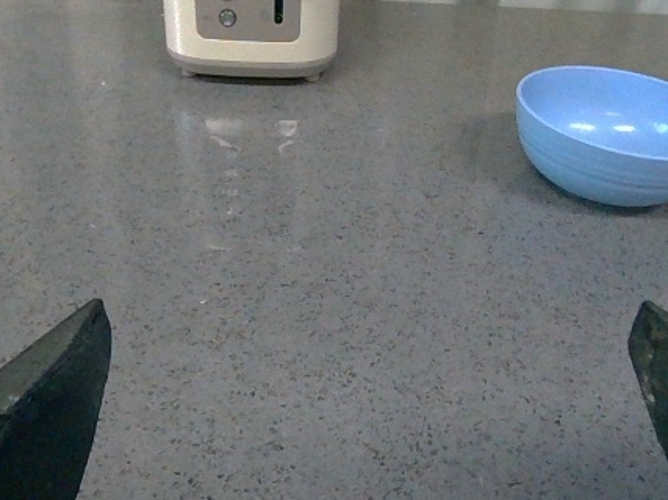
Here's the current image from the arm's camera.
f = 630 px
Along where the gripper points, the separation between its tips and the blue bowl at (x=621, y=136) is 329mm.
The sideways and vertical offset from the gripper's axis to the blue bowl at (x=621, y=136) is 218mm to the right and 119mm down.
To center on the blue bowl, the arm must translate right.
